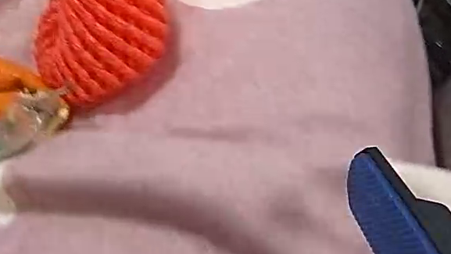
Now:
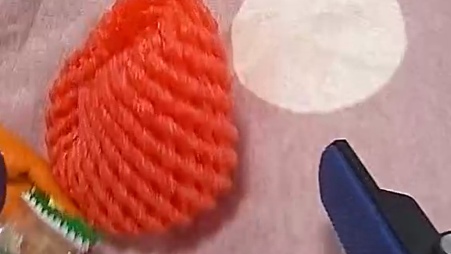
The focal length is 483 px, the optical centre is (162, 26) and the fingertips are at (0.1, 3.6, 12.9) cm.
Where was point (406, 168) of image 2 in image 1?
[300, 35]
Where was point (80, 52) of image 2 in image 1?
out of view
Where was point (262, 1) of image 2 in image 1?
out of view
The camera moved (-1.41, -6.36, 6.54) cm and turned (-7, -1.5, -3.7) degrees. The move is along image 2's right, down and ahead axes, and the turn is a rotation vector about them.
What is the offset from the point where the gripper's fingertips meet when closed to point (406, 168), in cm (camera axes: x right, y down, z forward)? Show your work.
Match in image 1: (300, 35)
Lens distortion: too large to triangulate
Depth by eye ~ 13.9 cm
Right of the camera ~ 8.0 cm
Down from the camera ~ 4.7 cm
From the fingertips = (right, down, depth) - fingertips = (8.0, 4.7, 13.9) - (0.1, 3.6, 12.9) = (7.9, 1.1, 1.0) cm
Between the fingers? no
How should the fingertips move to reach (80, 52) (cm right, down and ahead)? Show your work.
Match in image 1: out of view, so can't triangulate
Depth by eye ~ 18.1 cm
Right of the camera = (x - centre x) * depth / focal length = (80 - 162) * 18.1 / 483 = -3.1 cm
Down from the camera = (y - centre y) * depth / focal length = (52 - 26) * 18.1 / 483 = 1.0 cm
From the fingertips = (right, down, depth) - fingertips = (-3.1, 1.0, 18.1) - (0.1, 3.6, 12.9) = (-3.2, -2.6, 5.2) cm
Between the fingers? no
